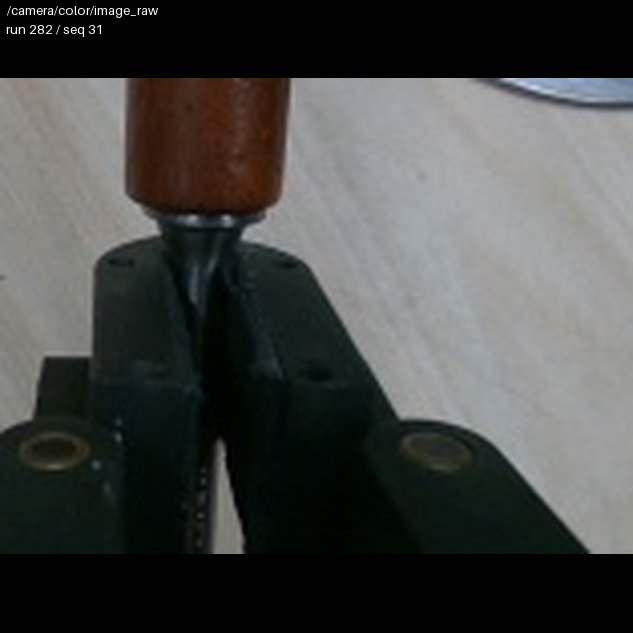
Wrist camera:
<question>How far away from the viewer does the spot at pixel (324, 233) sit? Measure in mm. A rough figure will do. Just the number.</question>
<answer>167</answer>
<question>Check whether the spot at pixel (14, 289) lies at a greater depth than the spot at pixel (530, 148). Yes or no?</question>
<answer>No</answer>
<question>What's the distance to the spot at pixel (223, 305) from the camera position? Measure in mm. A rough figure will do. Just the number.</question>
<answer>96</answer>
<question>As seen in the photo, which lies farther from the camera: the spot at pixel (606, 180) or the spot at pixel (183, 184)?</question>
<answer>spot at pixel (606, 180)</answer>
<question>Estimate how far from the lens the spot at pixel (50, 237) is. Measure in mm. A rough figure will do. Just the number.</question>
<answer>150</answer>
